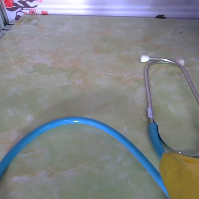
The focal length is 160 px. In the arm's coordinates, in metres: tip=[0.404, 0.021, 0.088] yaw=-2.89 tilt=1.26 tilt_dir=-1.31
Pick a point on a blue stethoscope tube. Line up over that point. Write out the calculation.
Blue stethoscope tube: at (79, 120)
Going straight down, the gripper lands at: (80, 187)
Error right in the image ≈ -0.001 m
Error up in the image ≈ 0.070 m
Image right, in the arm's axes = (cos(yaw), sin(yaw)) = (cos(-2.89), sin(-2.89)) = (-0.969, -0.249)
Image up, in the arm's axes = (-sin(yaw), cos(yaw)) = (0.249, -0.969)
Move = error right × image right + error up × image up = -0.001 × (-0.969, -0.249) + 0.070 × (0.249, -0.969) = (0.018, -0.068) m
Goal = tip + move = (0.404, 0.021) + (0.018, -0.068) = (0.422, -0.047) m
Distance to move = √(0.018² + (-0.068)²) = 0.070 m
Already lined up (within 0.02 m)? 0.070 ≥ 0.02, so no
